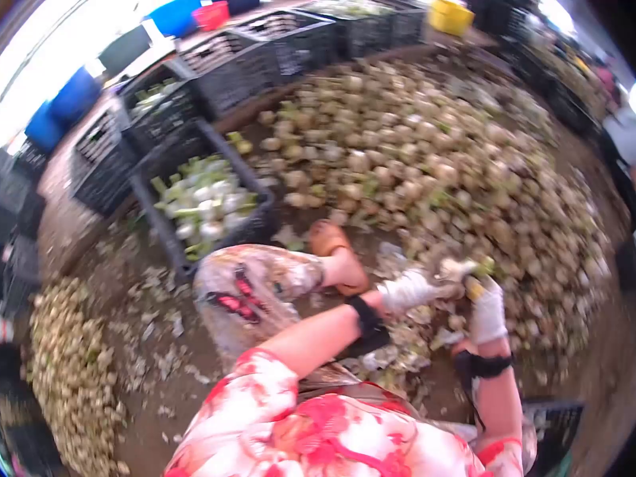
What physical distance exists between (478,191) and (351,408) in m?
0.639

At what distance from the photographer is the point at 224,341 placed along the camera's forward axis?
34.1 cm

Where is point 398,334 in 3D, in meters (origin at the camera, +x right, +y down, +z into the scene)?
(0.221, 0.258, 0.603)

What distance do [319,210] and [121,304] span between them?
2.986ft

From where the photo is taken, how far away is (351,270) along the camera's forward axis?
64.0 cm

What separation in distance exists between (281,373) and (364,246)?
0.579m

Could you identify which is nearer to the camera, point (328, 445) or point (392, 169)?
point (328, 445)

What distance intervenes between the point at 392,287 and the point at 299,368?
174 mm

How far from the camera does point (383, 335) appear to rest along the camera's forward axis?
35.4cm

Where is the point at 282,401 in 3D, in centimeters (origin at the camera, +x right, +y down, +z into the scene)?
(-3.6, 17.4, 21.8)

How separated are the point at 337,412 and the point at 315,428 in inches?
1.37

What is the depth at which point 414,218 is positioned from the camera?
0.744 metres

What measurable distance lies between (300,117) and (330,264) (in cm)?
61.9

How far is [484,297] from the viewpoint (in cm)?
29.3

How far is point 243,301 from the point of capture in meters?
0.346

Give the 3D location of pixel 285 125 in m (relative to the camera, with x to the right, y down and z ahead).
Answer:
(-0.120, -0.440, 0.874)

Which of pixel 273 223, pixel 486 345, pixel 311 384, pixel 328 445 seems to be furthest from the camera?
pixel 273 223

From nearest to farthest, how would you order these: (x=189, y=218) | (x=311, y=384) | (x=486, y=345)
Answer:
(x=486, y=345)
(x=311, y=384)
(x=189, y=218)

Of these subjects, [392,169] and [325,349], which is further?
[392,169]

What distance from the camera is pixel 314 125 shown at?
0.874m

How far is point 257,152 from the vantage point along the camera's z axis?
36.23 inches

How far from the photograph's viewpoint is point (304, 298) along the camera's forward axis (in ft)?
2.383

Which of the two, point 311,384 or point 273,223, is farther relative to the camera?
point 273,223
